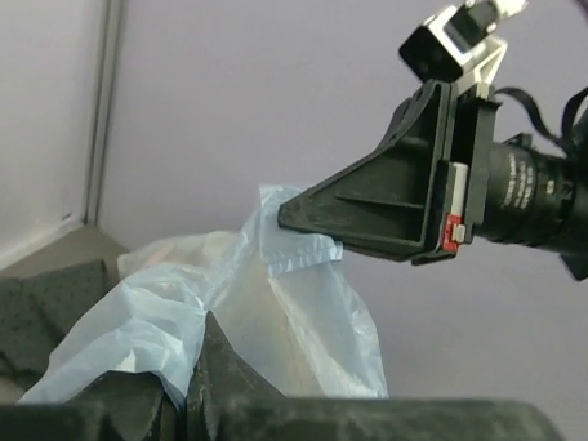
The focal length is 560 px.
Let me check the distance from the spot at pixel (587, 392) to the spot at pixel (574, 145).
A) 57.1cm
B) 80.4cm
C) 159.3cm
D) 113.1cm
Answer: A
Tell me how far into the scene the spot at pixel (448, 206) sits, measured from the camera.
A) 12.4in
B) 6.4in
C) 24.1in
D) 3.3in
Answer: A
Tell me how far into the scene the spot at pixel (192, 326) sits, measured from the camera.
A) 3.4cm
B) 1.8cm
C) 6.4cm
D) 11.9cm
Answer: D
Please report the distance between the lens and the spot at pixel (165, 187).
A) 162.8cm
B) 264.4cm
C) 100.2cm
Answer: C
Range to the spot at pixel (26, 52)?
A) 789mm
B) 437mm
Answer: A
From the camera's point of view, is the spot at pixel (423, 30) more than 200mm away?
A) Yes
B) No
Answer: A
